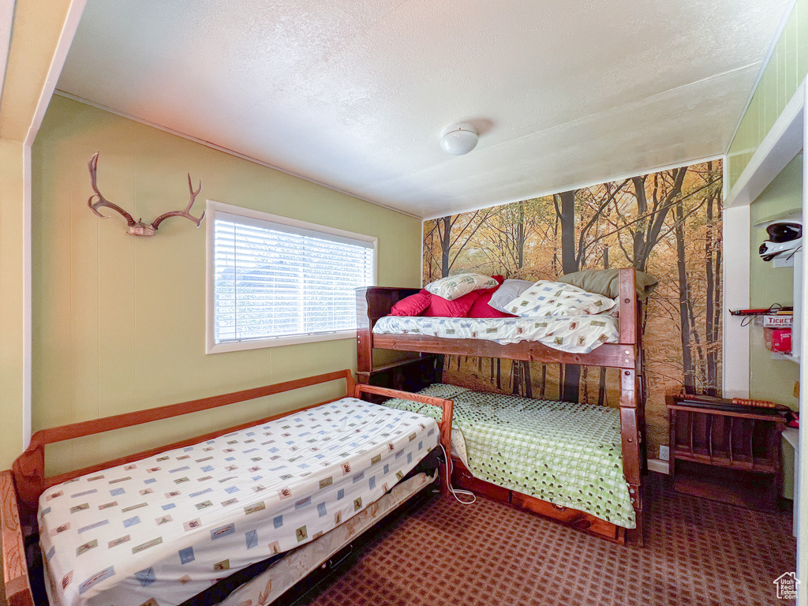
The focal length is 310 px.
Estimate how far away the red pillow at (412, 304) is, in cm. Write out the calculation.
Endpoints: (390, 314), (431, 294)
Actual span ≈ 41.3 cm
Apparent span = √((431 - 390)² + (314 - 294)²) = 46 px
Depth = focal length × actual span / apparent span = 310 × 41.3 / 46 = 278.3 cm
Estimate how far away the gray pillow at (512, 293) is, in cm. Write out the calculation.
Endpoints: (488, 304), (534, 282)
Actual span ≈ 41.2 cm
Apparent span = √((534 - 488)² + (304 - 282)²) = 51 px
Depth = focal length × actual span / apparent span = 310 × 41.2 / 51 = 250.4 cm
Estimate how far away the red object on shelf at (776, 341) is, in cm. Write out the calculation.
Endpoints: (764, 339), (791, 339)
Actual span ≈ 16.5 cm
Apparent span = 791 - 764 = 27 px
Depth = focal length × actual span / apparent span = 310 × 16.5 / 27 = 189.4 cm
